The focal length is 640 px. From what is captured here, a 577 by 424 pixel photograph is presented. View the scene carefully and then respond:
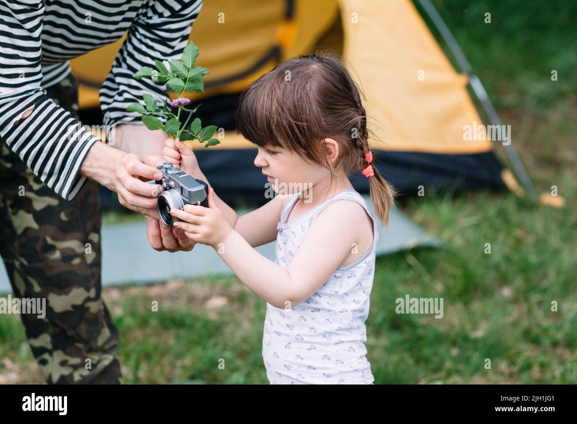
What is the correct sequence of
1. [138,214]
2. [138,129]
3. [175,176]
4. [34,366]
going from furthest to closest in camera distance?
[138,214]
[34,366]
[138,129]
[175,176]

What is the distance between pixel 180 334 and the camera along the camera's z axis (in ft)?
7.41

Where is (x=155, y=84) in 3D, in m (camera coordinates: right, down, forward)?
(-0.31, -0.30, 1.49)

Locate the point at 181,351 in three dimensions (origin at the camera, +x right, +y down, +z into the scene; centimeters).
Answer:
(-36, 47, 217)

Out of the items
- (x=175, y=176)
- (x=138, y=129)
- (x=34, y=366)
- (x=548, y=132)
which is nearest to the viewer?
(x=175, y=176)

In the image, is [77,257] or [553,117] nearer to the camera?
[77,257]

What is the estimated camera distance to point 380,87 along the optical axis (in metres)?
3.07

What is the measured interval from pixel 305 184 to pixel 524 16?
4.32 metres

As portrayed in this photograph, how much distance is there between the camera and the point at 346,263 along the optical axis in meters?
1.30

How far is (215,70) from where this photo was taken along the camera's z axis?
11.1 feet

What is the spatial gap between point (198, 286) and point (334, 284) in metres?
1.35

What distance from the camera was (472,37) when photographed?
488 centimetres

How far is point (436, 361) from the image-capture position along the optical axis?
212cm

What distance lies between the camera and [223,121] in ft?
11.4

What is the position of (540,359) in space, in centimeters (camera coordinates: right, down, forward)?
(83, 48, 211)

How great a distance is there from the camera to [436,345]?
220 cm

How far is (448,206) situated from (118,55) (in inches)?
74.9

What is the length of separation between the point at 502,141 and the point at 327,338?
8.17ft

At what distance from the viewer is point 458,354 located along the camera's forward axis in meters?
2.16

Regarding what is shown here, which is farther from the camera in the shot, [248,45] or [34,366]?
[248,45]

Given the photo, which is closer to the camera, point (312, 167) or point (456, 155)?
point (312, 167)

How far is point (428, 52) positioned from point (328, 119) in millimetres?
2124
